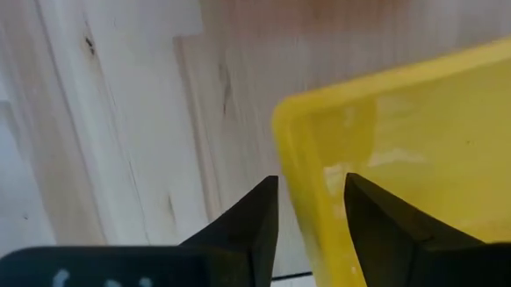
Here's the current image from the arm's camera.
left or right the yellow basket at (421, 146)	right
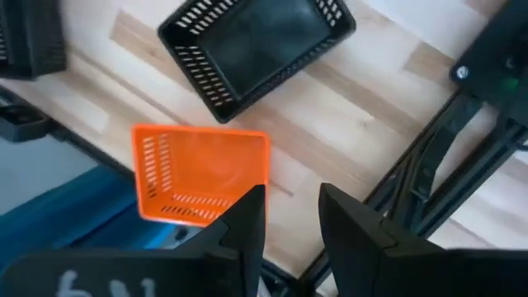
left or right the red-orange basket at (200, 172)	left
